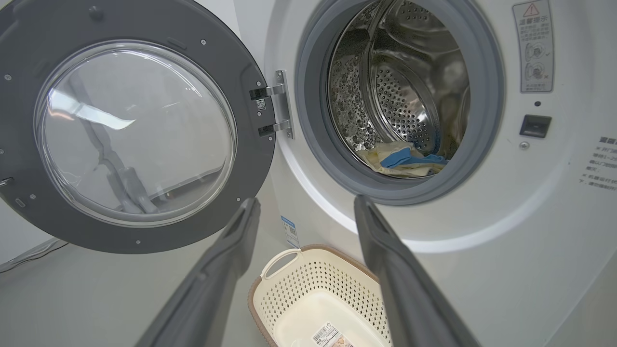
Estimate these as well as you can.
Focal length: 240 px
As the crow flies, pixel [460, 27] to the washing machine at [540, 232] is 230 mm.
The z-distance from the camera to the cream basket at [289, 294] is 569 mm.
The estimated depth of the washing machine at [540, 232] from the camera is 244 mm.
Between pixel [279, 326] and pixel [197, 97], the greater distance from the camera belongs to pixel [279, 326].
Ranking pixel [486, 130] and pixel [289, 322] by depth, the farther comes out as pixel [289, 322].
